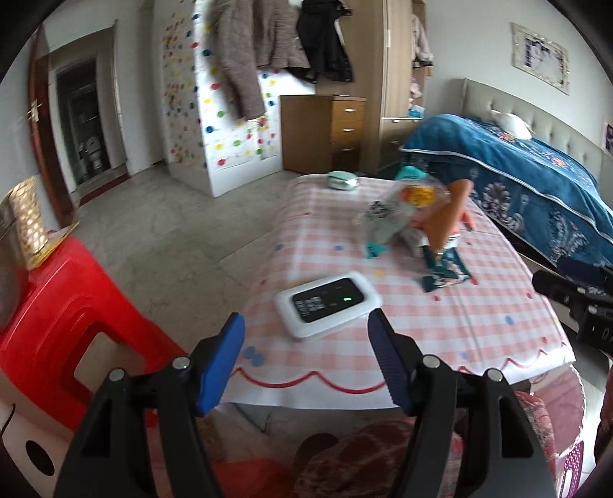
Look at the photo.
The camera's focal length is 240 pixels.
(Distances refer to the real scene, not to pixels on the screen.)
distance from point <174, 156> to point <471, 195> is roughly 74 in
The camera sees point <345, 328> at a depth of 8 in.
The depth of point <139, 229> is 45 in.
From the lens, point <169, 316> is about 28 in away.
